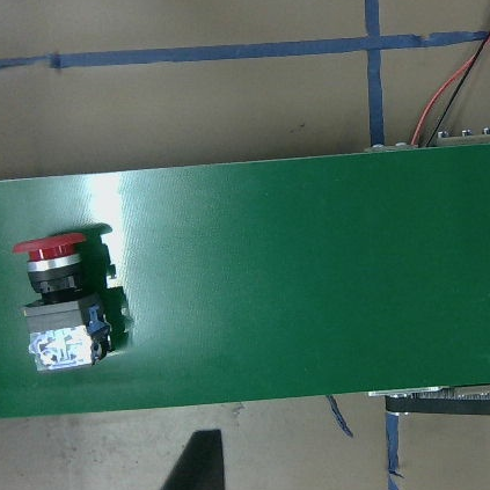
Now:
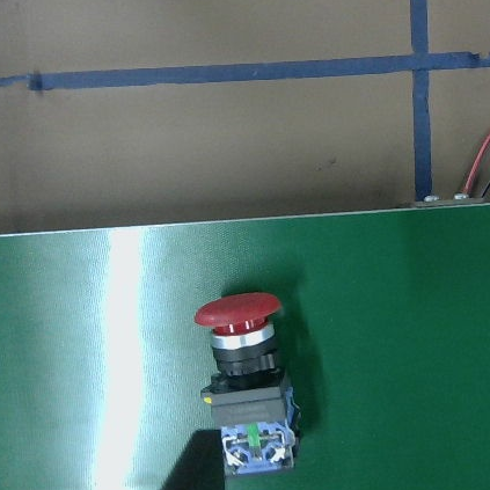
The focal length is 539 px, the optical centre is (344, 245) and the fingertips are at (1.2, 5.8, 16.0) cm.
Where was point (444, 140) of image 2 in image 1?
[393, 106]
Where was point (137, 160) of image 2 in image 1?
[139, 124]
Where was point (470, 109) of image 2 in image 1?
[415, 81]
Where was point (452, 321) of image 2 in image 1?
[391, 241]
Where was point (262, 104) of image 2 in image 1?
[243, 78]
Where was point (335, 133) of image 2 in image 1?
[304, 101]
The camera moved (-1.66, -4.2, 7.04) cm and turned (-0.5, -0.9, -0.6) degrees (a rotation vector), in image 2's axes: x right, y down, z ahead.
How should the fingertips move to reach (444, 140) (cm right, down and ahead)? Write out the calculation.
In image 1: (393, 106)
Lens distortion: small
Corrected for the turn = (393, 106) rotated by (0.5, 0.9, 0.6) degrees = (403, 101)
Parallax in x = 403 - 444 = -41 px
Pixels from centre = 403 - 344 = 59 px
Depth = (focal length * move right - pixels from centre * move ahead) / parallax = (539 * (-1.66) - 59 * 7.04) / (-41) = (-894.74 - 415.36) / (-41) = -1310.1 / (-41) = 32.0 cm
Right of the camera = (x - centre x) * depth / focal length = (444 - 344) * 32.0 / 539 = 5.9 cm
Down from the camera = (y - centre y) * depth / focal length = (140 - 245) * 32.0 / 539 = -6.2 cm
Offset = (right, down, depth) - fingertips = (5.9, -6.2, 32.0) - (1.2, 5.8, 16.0) = (4.7, -12.0, 16.0) cm
Would closing now pinch that exact spot? no
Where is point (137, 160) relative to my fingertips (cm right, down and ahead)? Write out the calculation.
In image 1: (139, 124)
Lens distortion: small
Corrected for the turn = (139, 124) rotated by (0.5, 0.9, 0.6) degrees = (150, 118)
Parallax in y = 118 - 160 = -42 px
Pixels from centre = 118 - 245 = -127 px
Depth = (focal length * move down - pixels from centre * move ahead) / parallax = (539 * (-4.2) - (-127) * 7.04) / (-42) = (-2263.8 - (-894.08)) / (-42) = -1369.72 / (-42) = 32.6 cm
Right of the camera = (x - centre x) * depth / focal length = (137 - 344) * 32.6 / 539 = -12.5 cm
Down from the camera = (y - centre y) * depth / focal length = (160 - 245) * 32.6 / 539 = -5.1 cm
Offset = (right, down, depth) - fingertips = (-12.5, -5.1, 32.6) - (1.2, 5.8, 16.0) = (-13.7, -10.9, 16.6) cm
Would closing now pinch that exact spot? no
